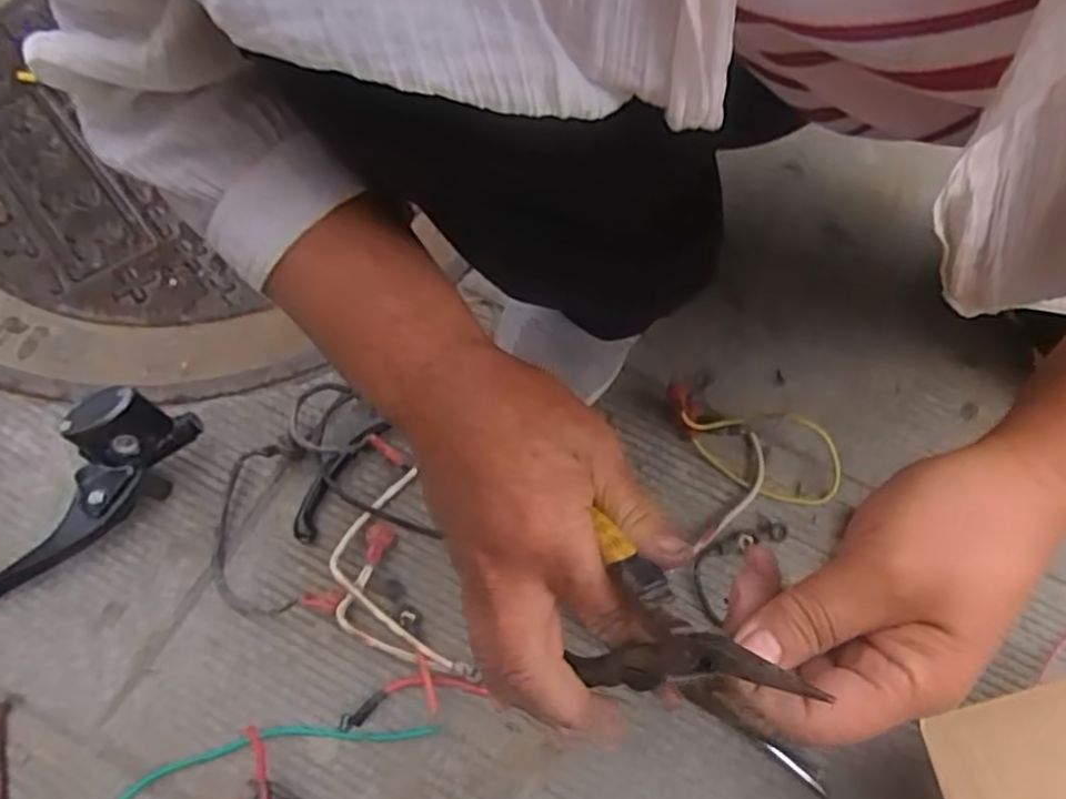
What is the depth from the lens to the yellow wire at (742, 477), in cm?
54.2
